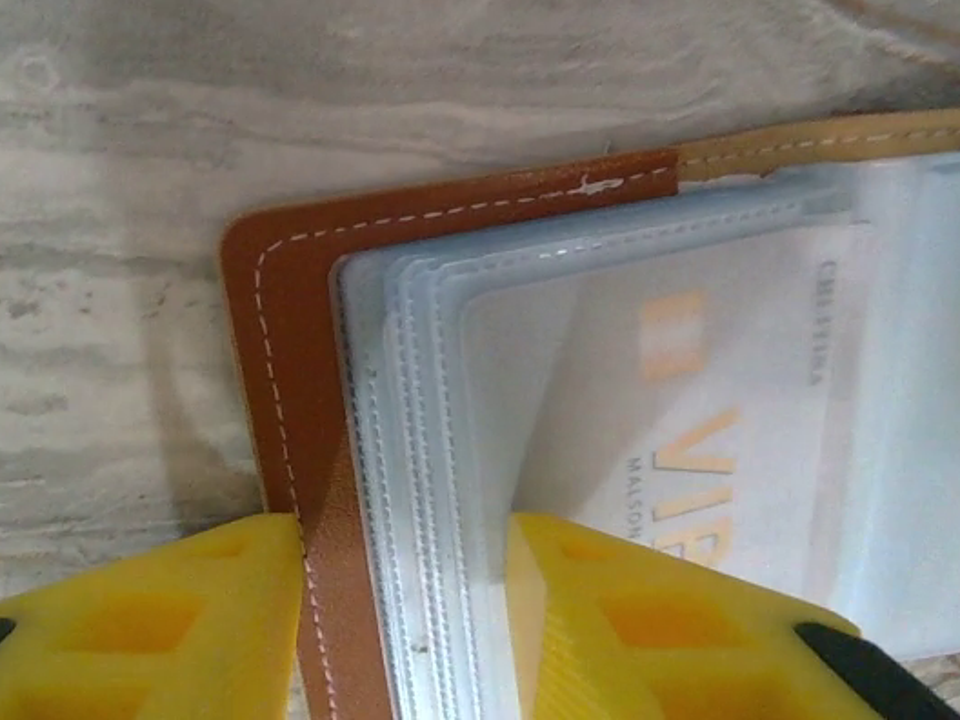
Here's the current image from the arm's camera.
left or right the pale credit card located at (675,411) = right
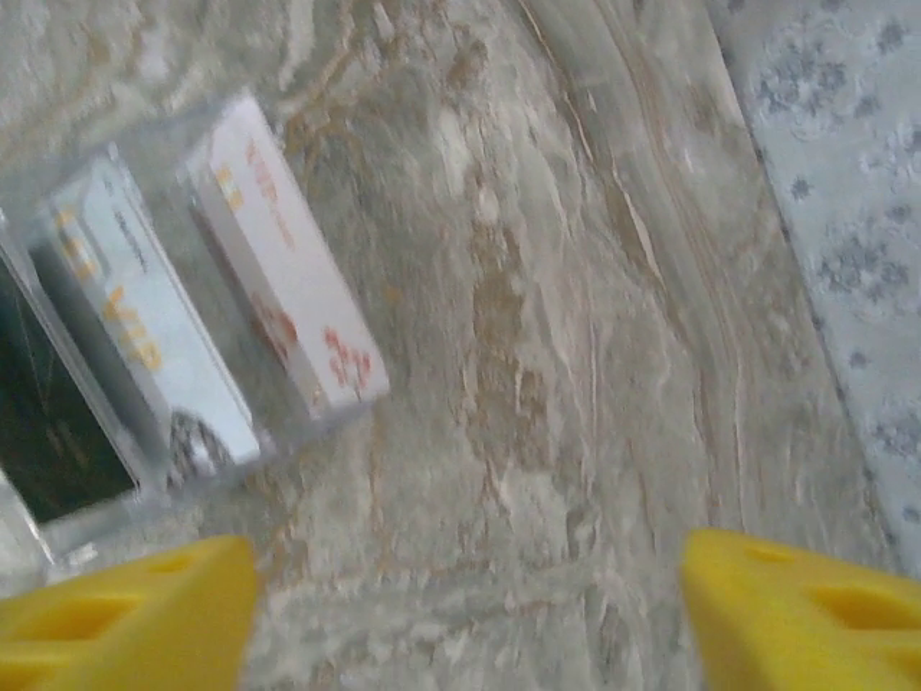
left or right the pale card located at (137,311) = left
